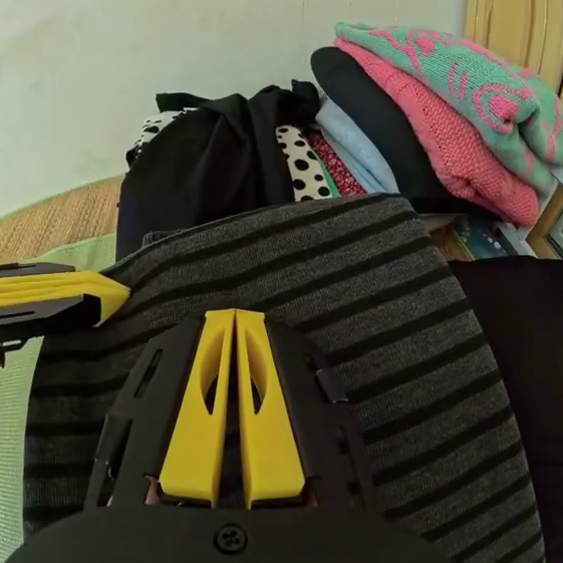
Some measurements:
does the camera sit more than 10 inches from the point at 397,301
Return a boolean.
False

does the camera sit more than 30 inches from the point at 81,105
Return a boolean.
False

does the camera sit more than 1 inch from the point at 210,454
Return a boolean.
True

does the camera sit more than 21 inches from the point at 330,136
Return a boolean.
False

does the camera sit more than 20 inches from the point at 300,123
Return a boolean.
False

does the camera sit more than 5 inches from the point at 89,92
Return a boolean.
True

